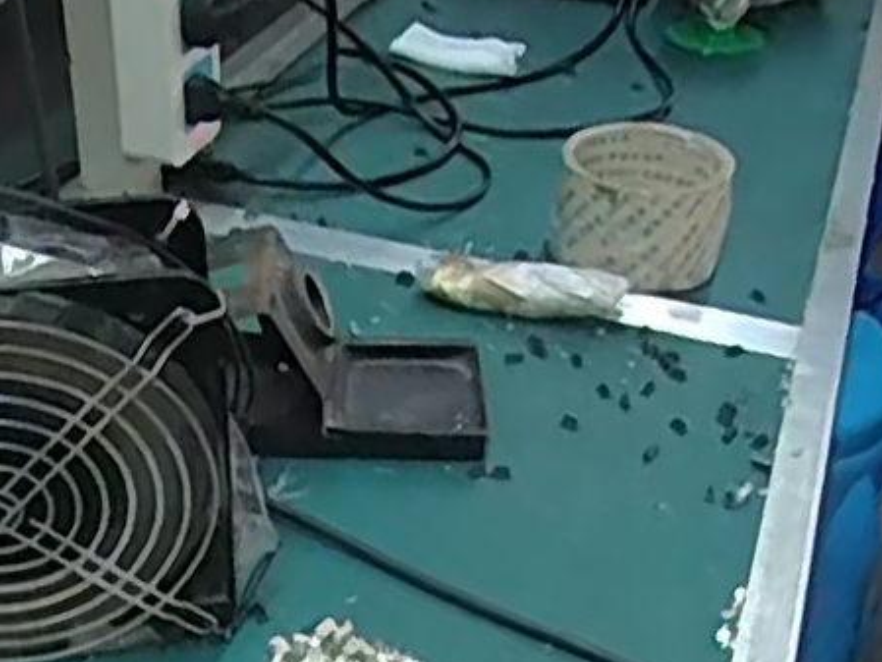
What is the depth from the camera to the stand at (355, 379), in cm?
51.5
